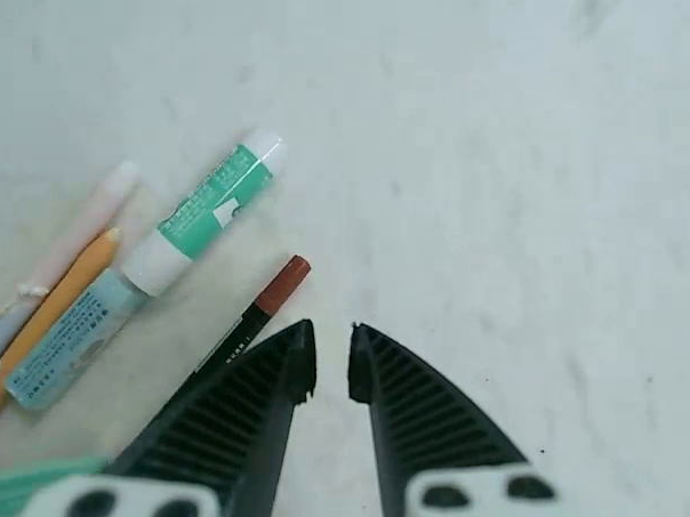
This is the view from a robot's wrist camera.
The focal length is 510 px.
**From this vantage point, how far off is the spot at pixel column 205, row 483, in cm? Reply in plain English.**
The depth is 8.0 cm.

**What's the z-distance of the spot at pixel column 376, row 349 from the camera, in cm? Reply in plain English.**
Close to 12.2 cm.

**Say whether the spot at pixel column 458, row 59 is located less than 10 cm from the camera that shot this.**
no

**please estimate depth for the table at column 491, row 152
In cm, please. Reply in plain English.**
23.0 cm from the camera.

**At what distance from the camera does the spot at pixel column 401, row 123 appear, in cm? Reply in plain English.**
I'd say 24.0 cm.

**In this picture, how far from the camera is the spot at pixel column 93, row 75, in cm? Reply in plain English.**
Maybe 25.7 cm.

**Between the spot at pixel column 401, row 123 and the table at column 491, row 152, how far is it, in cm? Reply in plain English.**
Roughly 4.4 cm in a straight line.

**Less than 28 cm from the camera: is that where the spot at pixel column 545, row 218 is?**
yes

